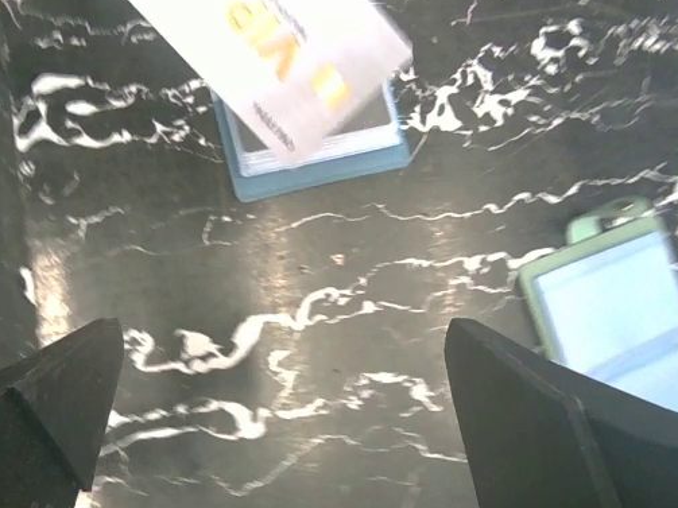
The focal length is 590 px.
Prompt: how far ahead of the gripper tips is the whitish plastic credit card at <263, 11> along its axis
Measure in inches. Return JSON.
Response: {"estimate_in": 3.7}

